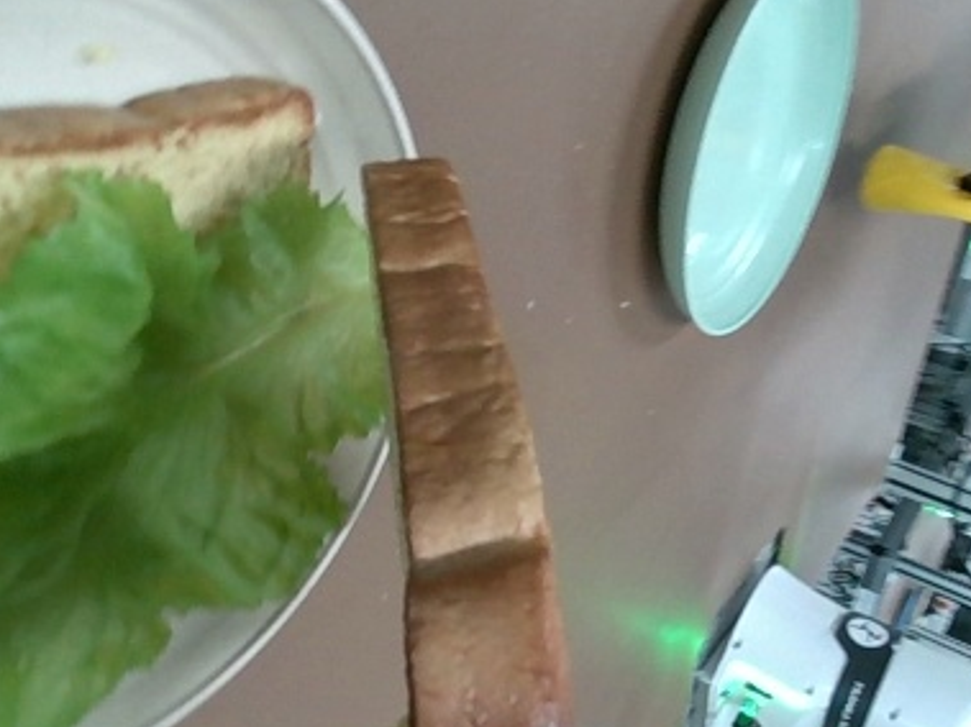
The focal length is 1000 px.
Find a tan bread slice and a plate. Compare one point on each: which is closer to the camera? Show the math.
Tan bread slice: pixel (488, 666), depth ≈ 10.9 cm
Plate: pixel (772, 75), depth ≈ 51.9 cm
Depths: 10.9 < 51.9
Answer: tan bread slice
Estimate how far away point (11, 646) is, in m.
0.210
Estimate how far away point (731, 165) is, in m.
0.523
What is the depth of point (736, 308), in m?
0.566
